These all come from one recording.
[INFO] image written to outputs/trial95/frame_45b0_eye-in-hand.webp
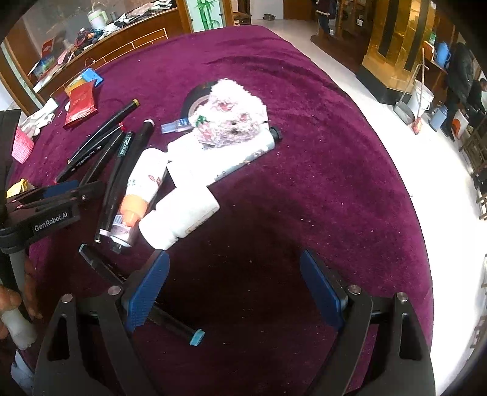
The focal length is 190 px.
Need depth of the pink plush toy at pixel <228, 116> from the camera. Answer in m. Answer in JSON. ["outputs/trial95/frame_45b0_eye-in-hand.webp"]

{"value_m": 0.121}

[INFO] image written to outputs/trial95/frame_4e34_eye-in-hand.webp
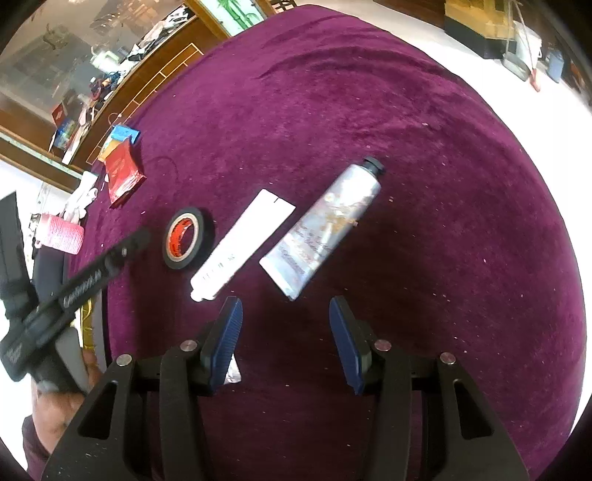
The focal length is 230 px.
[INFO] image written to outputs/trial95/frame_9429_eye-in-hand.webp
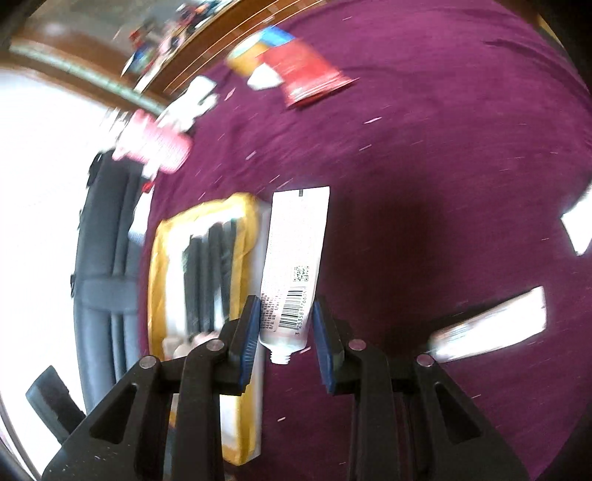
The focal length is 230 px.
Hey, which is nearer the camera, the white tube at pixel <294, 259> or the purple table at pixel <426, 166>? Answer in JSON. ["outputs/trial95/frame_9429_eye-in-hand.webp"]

{"value": "white tube"}

